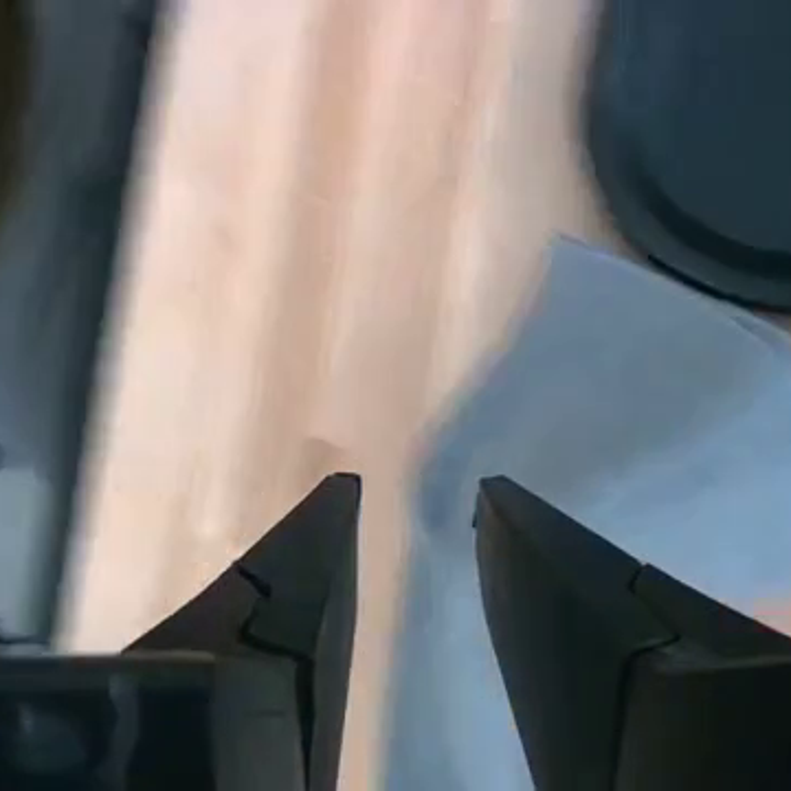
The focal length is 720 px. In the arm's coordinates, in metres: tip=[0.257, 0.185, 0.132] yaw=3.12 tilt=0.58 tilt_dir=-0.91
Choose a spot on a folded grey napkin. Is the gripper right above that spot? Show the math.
Folded grey napkin: pixel (655, 418)
Going straight down, the gripper lands at: (556, 479)
Offset right in the picture ≈ 0.032 m
Offset up in the picture ≈ 0.020 m
Picture right, in the arm's axes = (cos(yaw), sin(yaw)) = (cos(3.12), sin(3.12)) = (-1.000, 0.022)
Picture up, in the arm's axes = (-sin(yaw), cos(yaw)) = (-0.022, -1.000)
Move = offset right × picture right + offset up × picture up = 0.032 × (-1.000, 0.022) + 0.020 × (-0.022, -1.000) = (-0.032, -0.019) m
Target = tip + move = (0.257, 0.185) + (-0.032, -0.019) = (0.225, 0.166) m
Distance to move = √((-0.032)² + (-0.019)²) = 0.037 m
Lined up (within 0.02 m)? 0.037 ≥ 0.02, so no
